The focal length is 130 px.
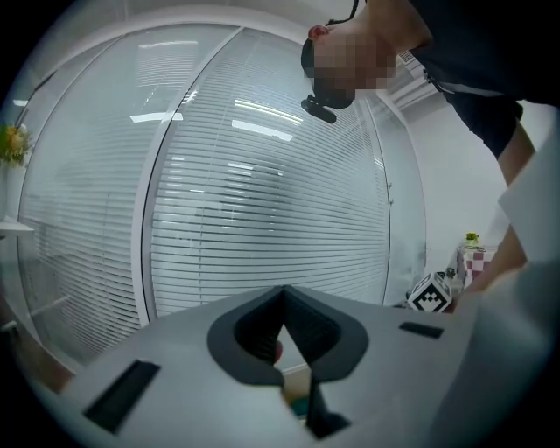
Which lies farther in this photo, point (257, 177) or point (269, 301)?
point (257, 177)

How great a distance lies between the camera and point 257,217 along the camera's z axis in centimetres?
33.6

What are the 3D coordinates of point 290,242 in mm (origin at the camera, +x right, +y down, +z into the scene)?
(26, 50, 367)

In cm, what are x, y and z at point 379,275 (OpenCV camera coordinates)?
(48.6, 24.7, 54.1)

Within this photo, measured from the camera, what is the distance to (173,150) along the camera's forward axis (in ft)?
0.82

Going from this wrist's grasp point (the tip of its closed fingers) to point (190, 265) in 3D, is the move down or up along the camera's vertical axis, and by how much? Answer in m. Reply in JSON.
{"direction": "down", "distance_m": 0.044}

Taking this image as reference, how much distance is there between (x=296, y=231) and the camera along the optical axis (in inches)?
14.74

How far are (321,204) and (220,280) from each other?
365 mm

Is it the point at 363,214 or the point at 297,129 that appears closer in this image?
the point at 297,129

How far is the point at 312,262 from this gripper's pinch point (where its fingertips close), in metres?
0.30

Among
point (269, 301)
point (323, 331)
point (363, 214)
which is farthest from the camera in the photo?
point (363, 214)

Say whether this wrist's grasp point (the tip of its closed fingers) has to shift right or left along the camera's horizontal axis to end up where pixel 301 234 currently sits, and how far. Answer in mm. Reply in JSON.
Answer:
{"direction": "right", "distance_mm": 52}

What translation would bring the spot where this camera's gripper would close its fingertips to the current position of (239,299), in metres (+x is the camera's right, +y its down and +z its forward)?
(-0.035, -0.004, -0.031)

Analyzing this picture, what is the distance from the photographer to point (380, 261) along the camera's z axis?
540mm

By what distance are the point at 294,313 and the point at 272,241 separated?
265 mm

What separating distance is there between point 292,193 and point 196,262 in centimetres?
31.2

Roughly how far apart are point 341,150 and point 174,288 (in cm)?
70.5

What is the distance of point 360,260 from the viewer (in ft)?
1.56

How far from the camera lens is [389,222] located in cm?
57.9

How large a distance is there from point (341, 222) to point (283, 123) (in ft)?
1.26

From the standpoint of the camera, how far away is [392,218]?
58.9 cm

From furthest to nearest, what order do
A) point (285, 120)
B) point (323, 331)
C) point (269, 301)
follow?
point (285, 120) → point (269, 301) → point (323, 331)

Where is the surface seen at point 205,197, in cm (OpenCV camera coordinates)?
(-18.1, -6.7, 28.8)

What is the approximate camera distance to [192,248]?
0.911ft

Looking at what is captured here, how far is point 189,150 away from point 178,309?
1.336 feet

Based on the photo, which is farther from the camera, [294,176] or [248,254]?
[294,176]

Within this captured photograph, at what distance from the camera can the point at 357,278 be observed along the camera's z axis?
18.58 inches
